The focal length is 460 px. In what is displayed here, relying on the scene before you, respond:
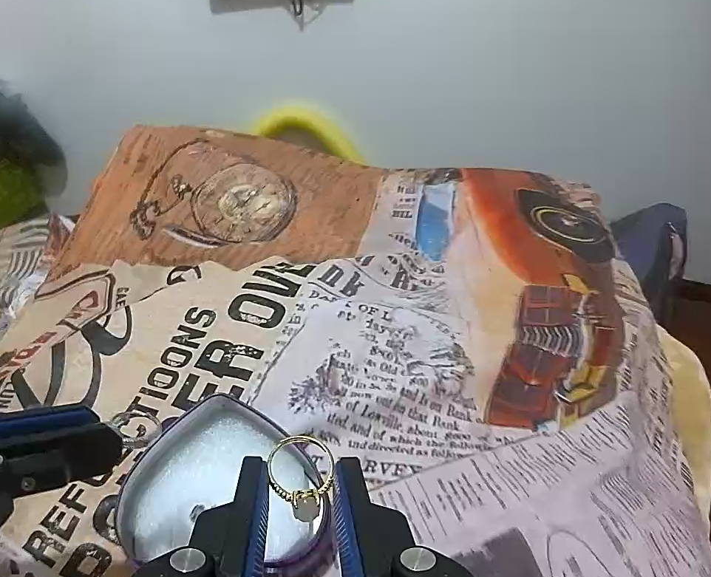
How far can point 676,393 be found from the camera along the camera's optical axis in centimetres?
34.4

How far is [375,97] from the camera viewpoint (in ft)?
4.116

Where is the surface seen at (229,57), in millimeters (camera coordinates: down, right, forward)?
(-711, -347, 1215)

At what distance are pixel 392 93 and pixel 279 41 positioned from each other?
0.356 meters

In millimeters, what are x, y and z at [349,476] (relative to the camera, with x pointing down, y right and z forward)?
(46, -1, 105)

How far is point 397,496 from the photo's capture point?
0.218 m

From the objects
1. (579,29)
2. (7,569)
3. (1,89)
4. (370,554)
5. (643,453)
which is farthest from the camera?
(1,89)

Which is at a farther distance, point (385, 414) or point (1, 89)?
point (1, 89)

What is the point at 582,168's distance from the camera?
4.183 feet

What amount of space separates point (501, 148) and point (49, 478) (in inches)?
54.52

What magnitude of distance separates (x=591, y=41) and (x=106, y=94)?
1518 mm

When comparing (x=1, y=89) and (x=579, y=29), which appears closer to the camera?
(x=579, y=29)

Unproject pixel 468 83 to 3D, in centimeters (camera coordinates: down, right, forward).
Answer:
(-59.3, 33.4, 119.6)

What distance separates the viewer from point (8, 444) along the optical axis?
0.101 meters

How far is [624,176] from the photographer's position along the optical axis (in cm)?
125.4

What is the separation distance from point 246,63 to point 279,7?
7.96 inches

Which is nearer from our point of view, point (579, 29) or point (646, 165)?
point (579, 29)

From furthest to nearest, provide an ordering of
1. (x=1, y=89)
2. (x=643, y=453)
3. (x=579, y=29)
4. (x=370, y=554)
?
(x=1, y=89) → (x=579, y=29) → (x=643, y=453) → (x=370, y=554)

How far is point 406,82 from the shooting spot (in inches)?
48.07

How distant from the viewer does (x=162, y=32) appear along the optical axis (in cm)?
116.9

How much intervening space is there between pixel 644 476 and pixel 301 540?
22.1 centimetres

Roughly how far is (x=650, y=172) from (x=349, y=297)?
1.366 metres

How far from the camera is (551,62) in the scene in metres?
1.115
